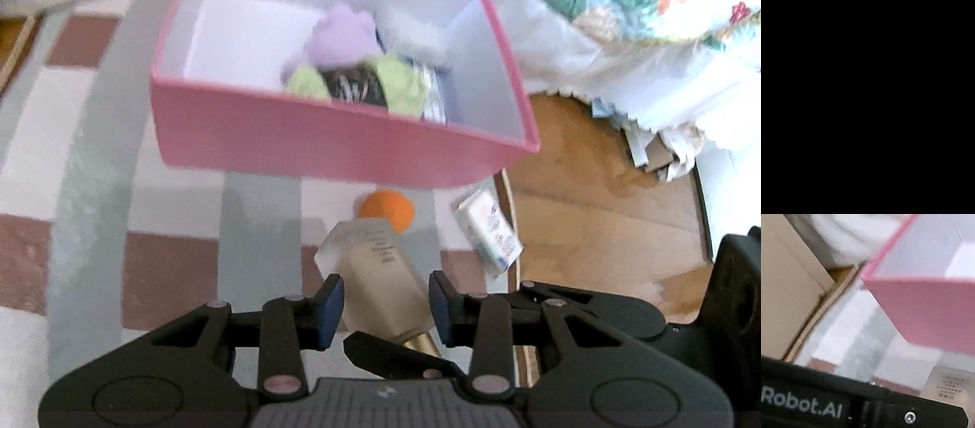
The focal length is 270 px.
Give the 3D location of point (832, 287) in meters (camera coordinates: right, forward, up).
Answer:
(-0.069, 0.518, 0.064)

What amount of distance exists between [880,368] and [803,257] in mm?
259

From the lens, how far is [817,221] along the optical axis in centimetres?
49.0

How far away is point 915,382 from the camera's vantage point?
0.922ft

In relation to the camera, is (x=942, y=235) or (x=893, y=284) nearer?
(x=893, y=284)

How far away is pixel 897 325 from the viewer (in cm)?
29.6

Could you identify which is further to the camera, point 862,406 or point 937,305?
point 937,305

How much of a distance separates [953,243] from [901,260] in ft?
0.416

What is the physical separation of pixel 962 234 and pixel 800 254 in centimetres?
26.5

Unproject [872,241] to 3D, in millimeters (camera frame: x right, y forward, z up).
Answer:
(3, 474, 141)

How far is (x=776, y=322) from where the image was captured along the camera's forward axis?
1.439 ft

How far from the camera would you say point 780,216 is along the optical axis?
42.0 cm

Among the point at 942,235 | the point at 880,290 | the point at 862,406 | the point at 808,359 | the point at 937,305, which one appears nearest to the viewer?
the point at 862,406

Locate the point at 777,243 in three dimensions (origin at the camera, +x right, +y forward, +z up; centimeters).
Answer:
(-15.3, 42.6, 13.1)

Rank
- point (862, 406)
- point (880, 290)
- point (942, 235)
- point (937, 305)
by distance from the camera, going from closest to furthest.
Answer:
point (862, 406), point (937, 305), point (880, 290), point (942, 235)

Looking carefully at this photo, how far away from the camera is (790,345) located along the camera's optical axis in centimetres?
46.2

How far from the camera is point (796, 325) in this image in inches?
18.44

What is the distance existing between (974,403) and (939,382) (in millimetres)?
23

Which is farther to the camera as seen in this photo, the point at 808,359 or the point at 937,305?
the point at 808,359

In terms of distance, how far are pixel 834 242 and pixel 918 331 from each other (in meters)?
0.295

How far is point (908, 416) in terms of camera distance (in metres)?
0.083

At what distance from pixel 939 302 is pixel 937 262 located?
0.150 meters

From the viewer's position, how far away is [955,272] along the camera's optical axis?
36.2 cm
